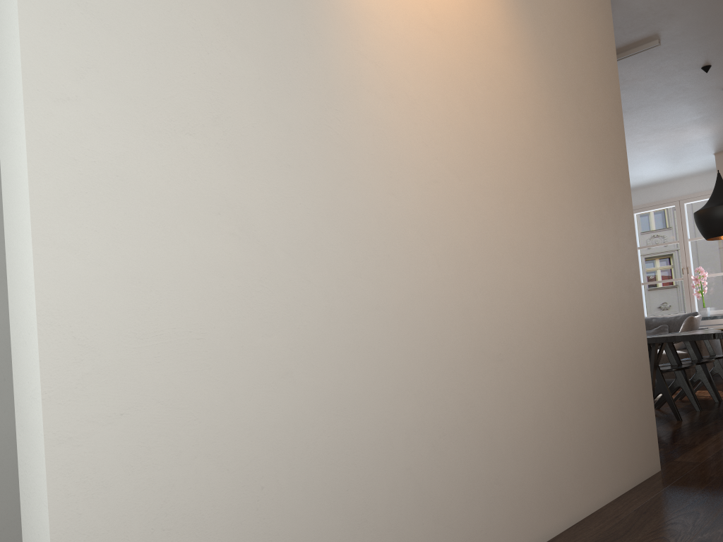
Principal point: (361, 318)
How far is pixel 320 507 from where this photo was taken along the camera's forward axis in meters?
1.55

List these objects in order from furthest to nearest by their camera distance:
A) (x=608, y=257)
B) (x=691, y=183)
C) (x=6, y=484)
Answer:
(x=691, y=183), (x=608, y=257), (x=6, y=484)

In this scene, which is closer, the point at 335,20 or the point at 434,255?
the point at 335,20

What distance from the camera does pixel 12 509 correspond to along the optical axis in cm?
195

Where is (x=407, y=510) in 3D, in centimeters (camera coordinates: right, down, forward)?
(13, 55, 179)

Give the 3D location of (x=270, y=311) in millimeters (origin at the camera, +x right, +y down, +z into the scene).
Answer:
(-218, -15, 1487)

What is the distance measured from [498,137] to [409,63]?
0.54 meters

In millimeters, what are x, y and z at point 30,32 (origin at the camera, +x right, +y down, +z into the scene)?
(-604, -521, 1140)

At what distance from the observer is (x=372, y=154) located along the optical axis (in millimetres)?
1822

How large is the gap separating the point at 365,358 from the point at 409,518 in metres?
0.49

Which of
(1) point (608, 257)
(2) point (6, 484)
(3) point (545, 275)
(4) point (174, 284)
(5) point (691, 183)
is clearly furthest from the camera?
(5) point (691, 183)

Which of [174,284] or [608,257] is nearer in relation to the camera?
[174,284]

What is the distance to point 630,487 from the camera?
9.86ft

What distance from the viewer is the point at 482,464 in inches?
82.3

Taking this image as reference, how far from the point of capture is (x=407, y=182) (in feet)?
6.34

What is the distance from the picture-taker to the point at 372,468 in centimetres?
169

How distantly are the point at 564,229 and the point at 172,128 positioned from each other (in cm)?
191

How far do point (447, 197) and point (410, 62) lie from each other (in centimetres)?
45

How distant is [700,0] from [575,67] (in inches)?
65.2

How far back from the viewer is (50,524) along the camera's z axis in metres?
1.09

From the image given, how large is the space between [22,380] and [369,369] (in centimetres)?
86

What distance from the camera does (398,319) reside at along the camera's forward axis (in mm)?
1838

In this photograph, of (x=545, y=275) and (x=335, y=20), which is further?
(x=545, y=275)
